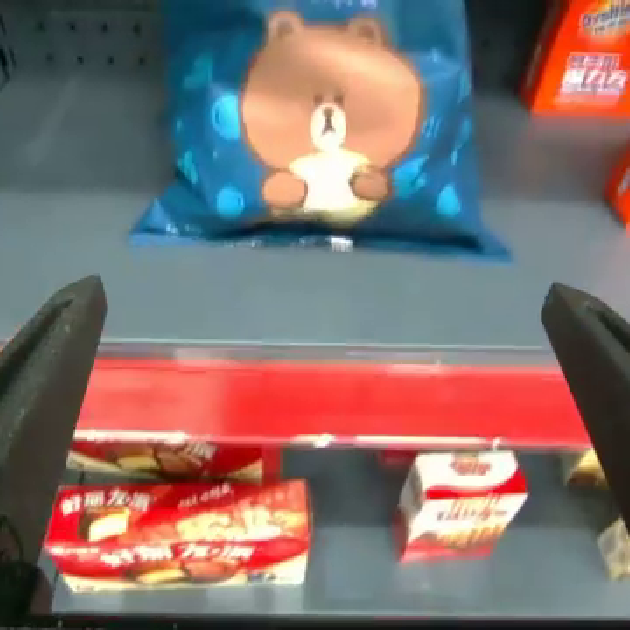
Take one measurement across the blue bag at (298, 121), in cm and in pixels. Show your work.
Physical size ~ 16.3 cm
Edge pixels: (168, 116), (472, 128)
Apparent size = sqrt((472 - 168)**2 + (128 - 116)**2) = 304 px
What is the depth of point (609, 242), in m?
0.338
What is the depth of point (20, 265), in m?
0.308
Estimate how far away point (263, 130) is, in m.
0.287
